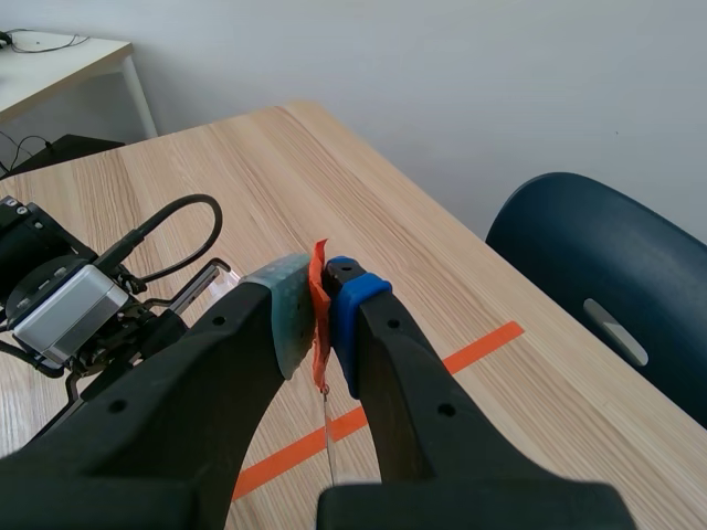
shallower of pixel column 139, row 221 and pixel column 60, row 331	pixel column 60, row 331
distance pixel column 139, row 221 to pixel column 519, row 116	28 inches
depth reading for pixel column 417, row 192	26 inches
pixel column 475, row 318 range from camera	20 inches
